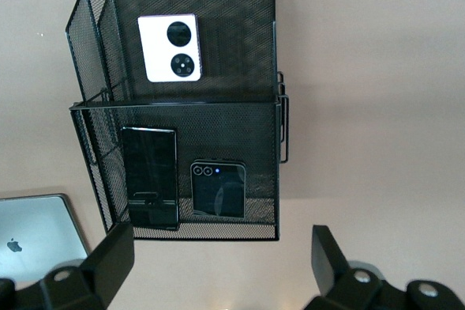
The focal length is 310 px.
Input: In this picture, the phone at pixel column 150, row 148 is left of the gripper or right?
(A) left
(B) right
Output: (A) left
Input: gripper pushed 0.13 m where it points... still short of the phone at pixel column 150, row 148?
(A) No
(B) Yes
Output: (B) Yes
